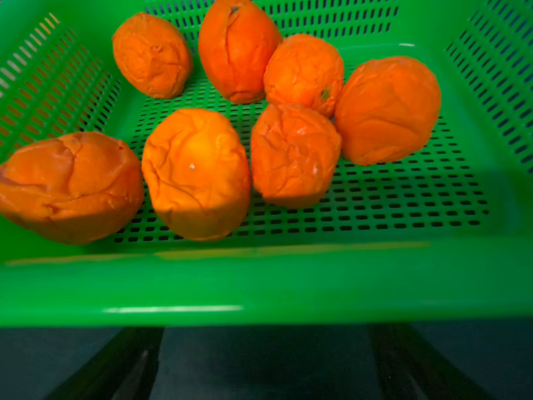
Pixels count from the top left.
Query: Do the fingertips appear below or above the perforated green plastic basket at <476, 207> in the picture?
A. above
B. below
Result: B
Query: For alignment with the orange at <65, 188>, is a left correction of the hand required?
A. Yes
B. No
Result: A
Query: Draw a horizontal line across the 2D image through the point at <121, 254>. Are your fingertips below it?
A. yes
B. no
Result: A
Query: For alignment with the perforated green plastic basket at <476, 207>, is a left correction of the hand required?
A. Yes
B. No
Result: B
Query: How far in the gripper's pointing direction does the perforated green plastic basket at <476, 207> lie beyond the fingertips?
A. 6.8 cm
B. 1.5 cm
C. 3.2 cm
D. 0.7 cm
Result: A
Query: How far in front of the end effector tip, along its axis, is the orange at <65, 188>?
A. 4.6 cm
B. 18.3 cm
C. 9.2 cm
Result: A
